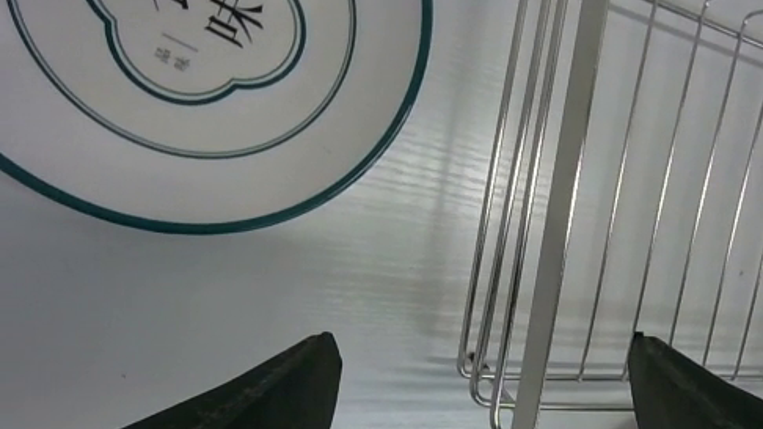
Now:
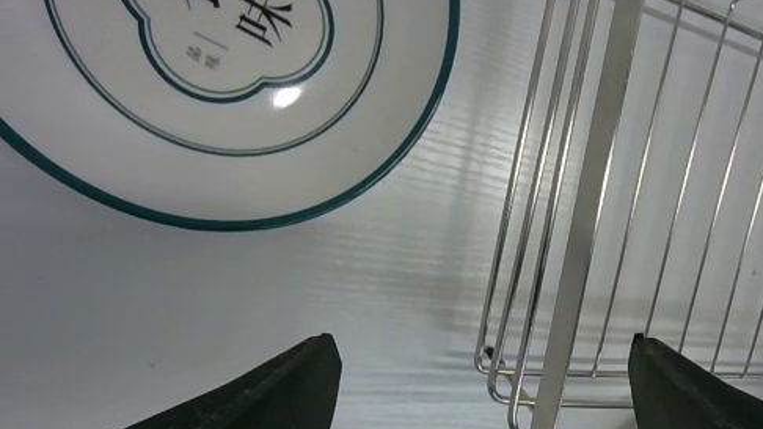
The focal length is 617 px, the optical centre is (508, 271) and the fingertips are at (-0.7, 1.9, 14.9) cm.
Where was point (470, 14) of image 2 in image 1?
[443, 16]
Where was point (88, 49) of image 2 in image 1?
[53, 51]
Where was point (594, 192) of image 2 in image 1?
[566, 192]
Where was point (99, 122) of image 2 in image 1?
[66, 125]
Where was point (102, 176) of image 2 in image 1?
[72, 181]
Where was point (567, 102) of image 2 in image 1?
[539, 102]
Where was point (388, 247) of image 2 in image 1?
[367, 251]
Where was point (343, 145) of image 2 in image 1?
[317, 147]
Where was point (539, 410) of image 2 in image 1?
[519, 412]
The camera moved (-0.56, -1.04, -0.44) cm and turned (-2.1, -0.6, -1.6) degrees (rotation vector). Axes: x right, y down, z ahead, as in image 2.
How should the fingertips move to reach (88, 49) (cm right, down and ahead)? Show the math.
Same point in image 1: (53, 51)
Lens distortion: small
Without the rotation = (53, 51) rotated by (2.1, 0.6, 1.6) degrees = (63, 14)
Disparity in y = 14 - 49 = -35 px
Pixels from centre = 14 - 271 = -257 px
Depth = (focal length * move down - pixels from centre * move ahead) / disparity = (617 * (-1.04) - (-257) * (-0.44)) / (-35) = (-641.68 - 113.08) / (-35) = -754.76 / (-35) = 21.6 cm
Right of the camera: about -14.9 cm
Down from the camera: about -7.9 cm
From the fingertips = (right, down, depth) - fingertips = (-14.9, -7.9, 21.6) - (-0.7, 1.9, 14.9) = (-14.2, -9.8, 6.7) cm
Between the fingers? no
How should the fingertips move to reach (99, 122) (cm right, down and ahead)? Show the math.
Same point in image 1: (66, 125)
Lens distortion: small
Without the rotation = (66, 125) rotated by (2.1, 0.6, 1.6) degrees = (76, 90)
Disparity in y = 90 - 122 = -32 px
Pixels from centre = 90 - 271 = -181 px
Depth = (focal length * move down - pixels from centre * move ahead) / disparity = (617 * (-1.04) - (-181) * (-0.44)) / (-32) = (-641.68 - 79.64) / (-32) = -721.32 / (-32) = 22.5 cm
Right of the camera: about -15.1 cm
Down from the camera: about -5.5 cm
From the fingertips = (right, down, depth) - fingertips = (-15.1, -5.5, 22.5) - (-0.7, 1.9, 14.9) = (-14.4, -7.4, 7.6) cm
Between the fingers? no
